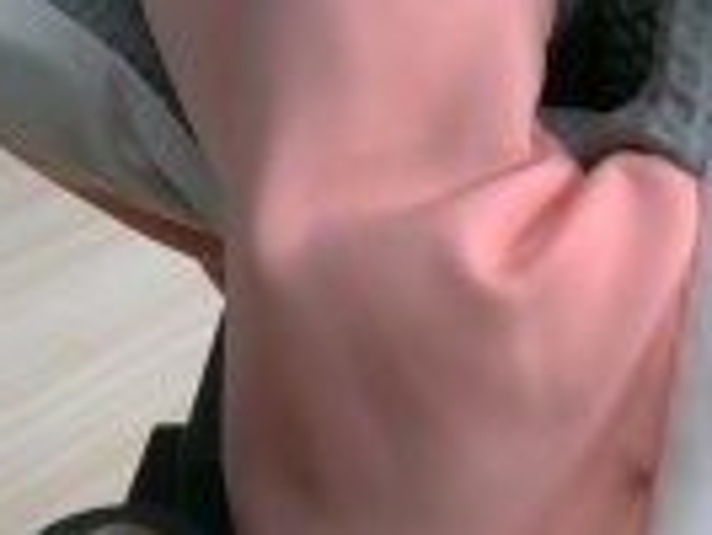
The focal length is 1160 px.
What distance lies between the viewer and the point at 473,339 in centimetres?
6.5

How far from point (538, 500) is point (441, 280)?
1.4 centimetres

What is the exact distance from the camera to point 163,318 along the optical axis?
1.164 feet

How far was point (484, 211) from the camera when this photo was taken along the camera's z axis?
0.066m

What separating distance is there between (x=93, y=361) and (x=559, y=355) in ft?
0.947

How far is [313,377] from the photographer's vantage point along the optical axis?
0.225 ft

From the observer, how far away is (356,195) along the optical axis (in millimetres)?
67

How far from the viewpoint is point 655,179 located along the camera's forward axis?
6.6 centimetres

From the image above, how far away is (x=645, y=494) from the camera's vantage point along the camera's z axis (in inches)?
2.66

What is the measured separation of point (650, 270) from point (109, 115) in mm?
43

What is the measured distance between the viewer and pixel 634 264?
0.065 m

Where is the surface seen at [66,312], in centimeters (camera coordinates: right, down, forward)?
(-8.5, 1.4, 34.4)

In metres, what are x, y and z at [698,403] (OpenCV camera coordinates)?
(0.020, 0.008, 0.066)

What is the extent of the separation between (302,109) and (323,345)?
0.045ft

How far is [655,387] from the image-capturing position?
66mm

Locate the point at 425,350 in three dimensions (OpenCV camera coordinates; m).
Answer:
(0.004, 0.005, 0.066)
